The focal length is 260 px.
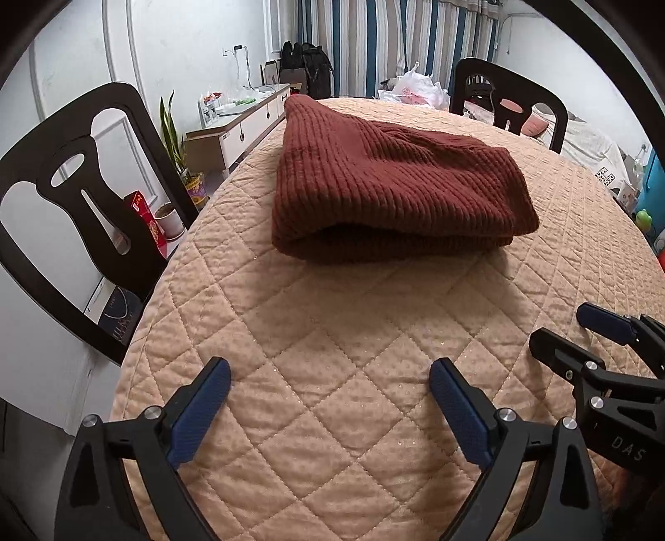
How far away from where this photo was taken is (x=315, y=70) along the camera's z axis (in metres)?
2.567

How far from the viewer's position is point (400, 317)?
0.406ft

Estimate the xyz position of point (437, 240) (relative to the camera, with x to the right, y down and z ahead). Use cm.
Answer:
(6.3, -2.6, 13.6)

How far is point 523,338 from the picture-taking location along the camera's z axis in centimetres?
11.6

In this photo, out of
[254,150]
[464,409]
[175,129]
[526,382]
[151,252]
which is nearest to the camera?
[464,409]

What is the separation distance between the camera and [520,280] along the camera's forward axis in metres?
0.137

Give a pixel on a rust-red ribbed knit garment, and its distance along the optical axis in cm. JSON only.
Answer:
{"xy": [386, 187], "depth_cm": 11.4}

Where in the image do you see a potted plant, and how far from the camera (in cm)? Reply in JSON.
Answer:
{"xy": [174, 137], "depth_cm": 106.5}

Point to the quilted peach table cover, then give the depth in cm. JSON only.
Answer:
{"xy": [332, 341], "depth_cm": 11.7}

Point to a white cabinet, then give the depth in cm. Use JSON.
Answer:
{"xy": [245, 124], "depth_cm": 146.8}

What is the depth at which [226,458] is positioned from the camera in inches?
3.27

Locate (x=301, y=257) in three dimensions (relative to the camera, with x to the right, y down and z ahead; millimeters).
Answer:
(-14, -15, 134)

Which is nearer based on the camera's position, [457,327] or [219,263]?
[457,327]

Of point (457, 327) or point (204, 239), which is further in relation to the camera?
point (204, 239)

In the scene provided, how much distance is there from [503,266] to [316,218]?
5.13 inches

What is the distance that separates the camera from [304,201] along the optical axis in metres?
0.110

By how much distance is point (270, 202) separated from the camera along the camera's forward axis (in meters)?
0.187

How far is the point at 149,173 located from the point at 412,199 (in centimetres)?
151.3

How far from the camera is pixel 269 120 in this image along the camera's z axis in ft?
6.083

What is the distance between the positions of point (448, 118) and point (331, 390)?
0.526m

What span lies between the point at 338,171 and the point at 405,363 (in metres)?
0.098
